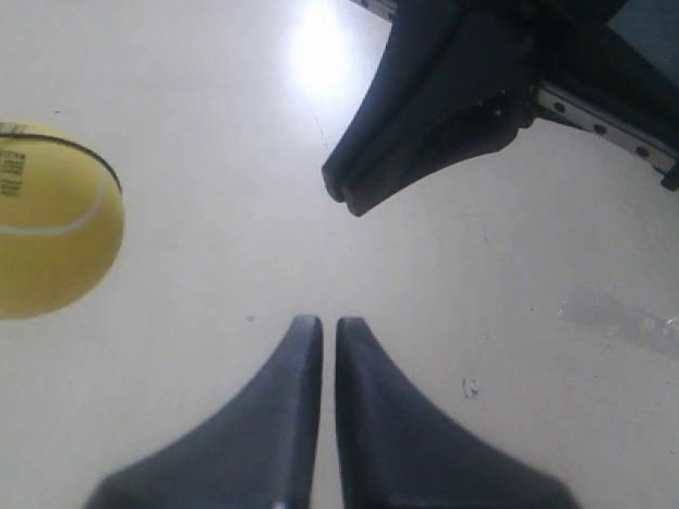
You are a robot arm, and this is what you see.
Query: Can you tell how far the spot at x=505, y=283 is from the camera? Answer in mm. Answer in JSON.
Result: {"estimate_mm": 336}
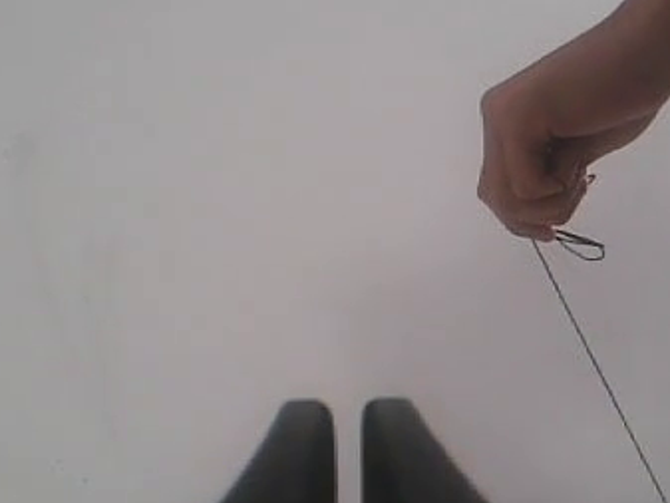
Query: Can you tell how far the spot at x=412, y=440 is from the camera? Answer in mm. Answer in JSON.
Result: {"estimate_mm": 101}
